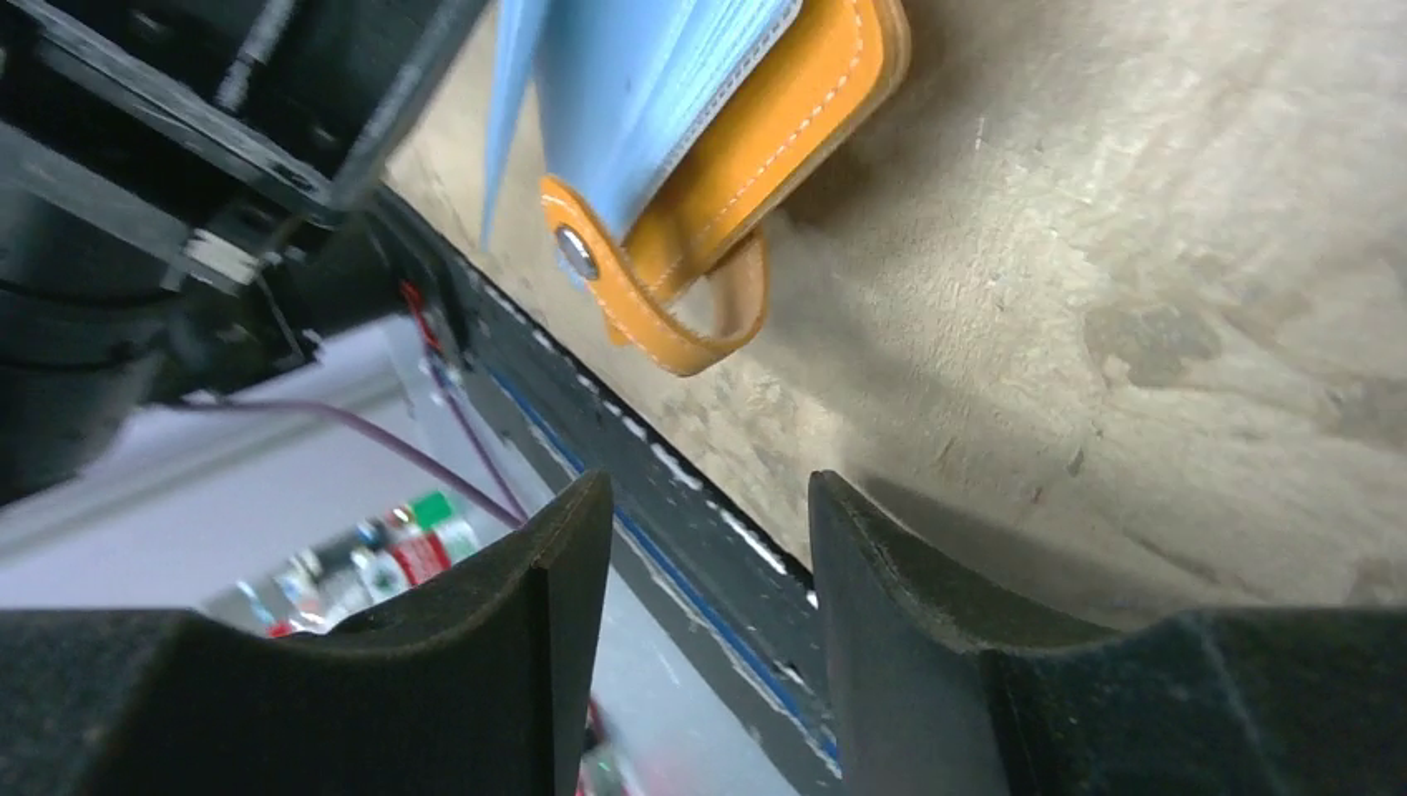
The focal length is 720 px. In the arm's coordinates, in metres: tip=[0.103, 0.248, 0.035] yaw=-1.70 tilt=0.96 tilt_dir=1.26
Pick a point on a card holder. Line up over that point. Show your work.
Card holder: at (823, 78)
Where the gripper would land: (807, 431)
Gap right in the picture ≈ 0.014 m
Gap up in the picture ≈ 0.083 m
Picture right, in the arm's axes = (cos(yaw), sin(yaw)) = (cos(-1.70), sin(-1.70)) = (-0.129, -0.992)
Picture up, in the arm's axes = (-sin(yaw), cos(yaw)) = (0.992, -0.129)
Move = gap right × picture right + gap up × picture up = 0.014 × (-0.129, -0.992) + 0.083 × (0.992, -0.129) = (0.081, -0.025) m
New position = tip + move = (0.103, 0.248) + (0.081, -0.025) = (0.184, 0.223) m
Distance to move = √(0.081² + (-0.025)²) = 0.085 m
Lined up before moving (within 0.02 m)? 0.085 ≥ 0.02, so no
